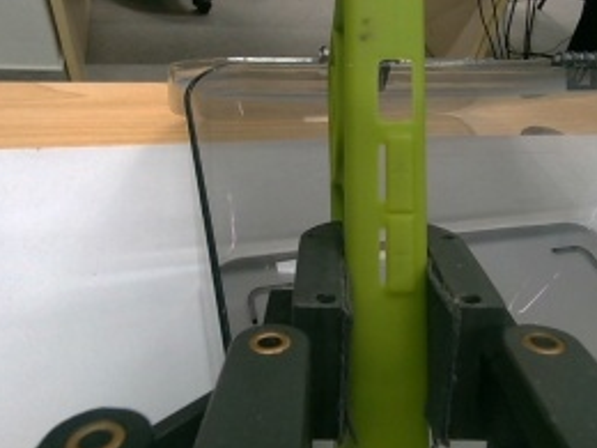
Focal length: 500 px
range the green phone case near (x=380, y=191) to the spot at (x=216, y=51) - 164.1 cm
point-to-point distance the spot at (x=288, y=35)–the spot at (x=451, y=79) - 165.5 cm
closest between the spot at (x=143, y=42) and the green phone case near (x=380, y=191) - the green phone case near (x=380, y=191)
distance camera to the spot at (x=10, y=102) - 32.5 cm
